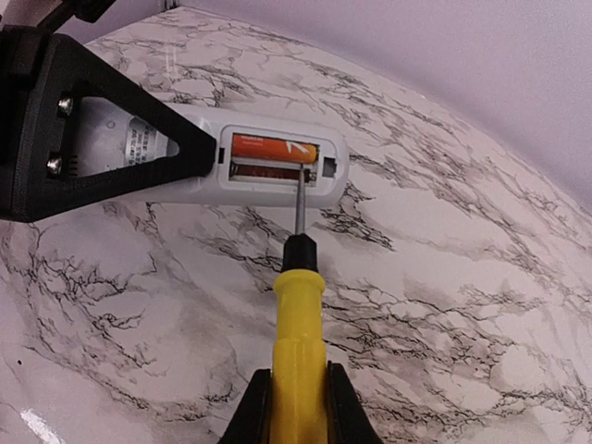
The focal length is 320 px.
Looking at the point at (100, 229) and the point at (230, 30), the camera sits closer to the point at (100, 229).
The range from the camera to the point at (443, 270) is 26.1 centimetres.
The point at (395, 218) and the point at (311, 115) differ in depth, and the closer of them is the point at (395, 218).
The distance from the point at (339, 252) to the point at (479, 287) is 14.3 centimetres.
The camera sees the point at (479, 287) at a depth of 25.8 centimetres.
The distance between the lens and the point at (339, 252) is 25.3 centimetres.
